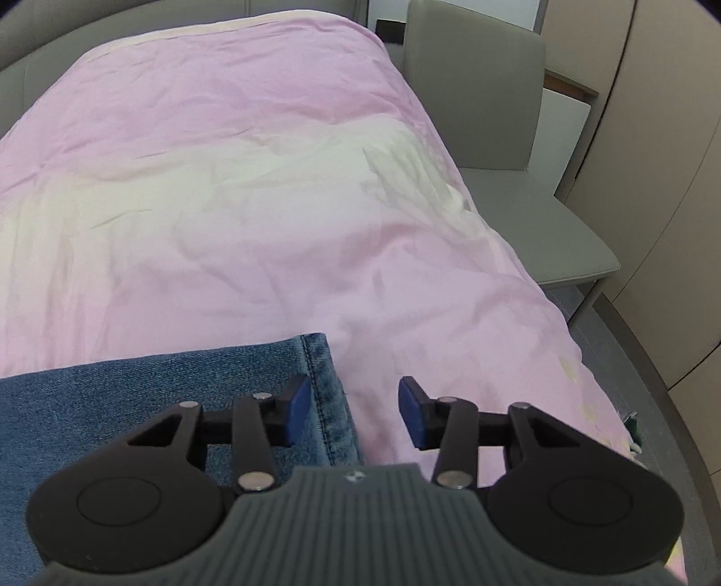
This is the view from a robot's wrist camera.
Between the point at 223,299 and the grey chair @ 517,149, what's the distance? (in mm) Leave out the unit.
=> 872
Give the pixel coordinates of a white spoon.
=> white spoon not visible
